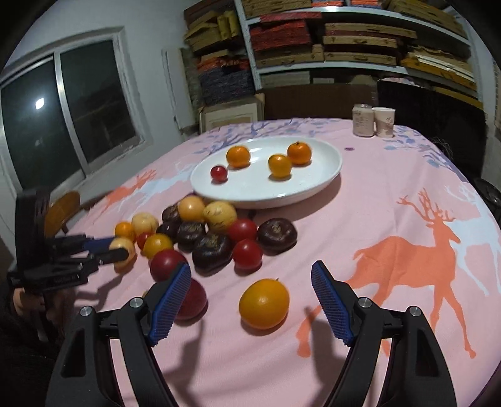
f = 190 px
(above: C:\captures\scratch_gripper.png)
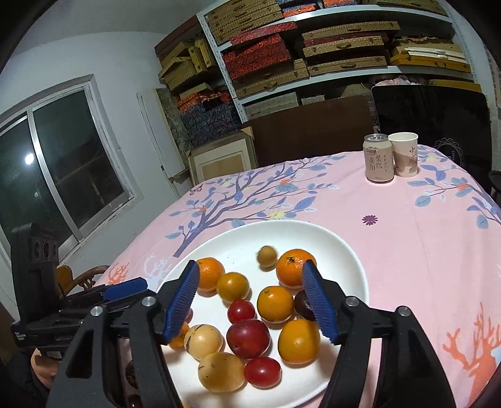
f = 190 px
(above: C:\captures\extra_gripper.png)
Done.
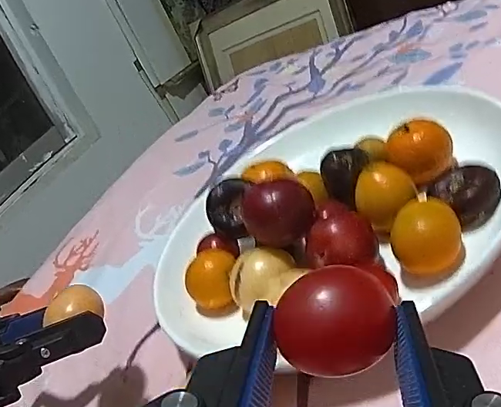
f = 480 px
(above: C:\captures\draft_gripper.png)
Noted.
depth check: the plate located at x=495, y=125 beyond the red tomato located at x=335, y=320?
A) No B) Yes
B) Yes
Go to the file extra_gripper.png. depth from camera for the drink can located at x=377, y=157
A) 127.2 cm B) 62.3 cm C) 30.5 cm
C) 30.5 cm
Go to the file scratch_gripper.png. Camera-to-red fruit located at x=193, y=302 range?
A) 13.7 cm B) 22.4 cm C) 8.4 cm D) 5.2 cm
A) 13.7 cm
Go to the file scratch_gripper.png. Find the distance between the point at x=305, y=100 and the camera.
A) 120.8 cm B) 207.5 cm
A) 120.8 cm
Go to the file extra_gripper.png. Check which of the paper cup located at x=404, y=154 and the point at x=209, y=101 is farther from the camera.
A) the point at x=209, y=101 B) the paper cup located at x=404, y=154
A) the point at x=209, y=101
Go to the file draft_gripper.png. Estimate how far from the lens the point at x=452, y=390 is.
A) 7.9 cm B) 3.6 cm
A) 7.9 cm
